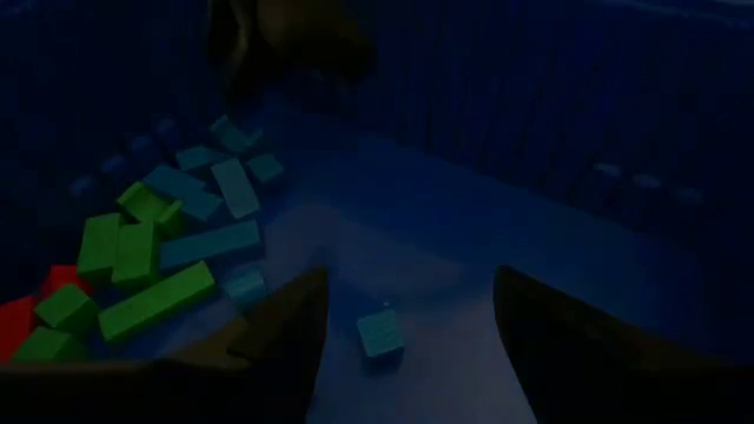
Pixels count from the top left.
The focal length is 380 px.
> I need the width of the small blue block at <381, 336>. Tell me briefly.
About 2.8 cm.
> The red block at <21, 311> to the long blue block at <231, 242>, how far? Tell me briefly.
My estimate is 16.2 cm.
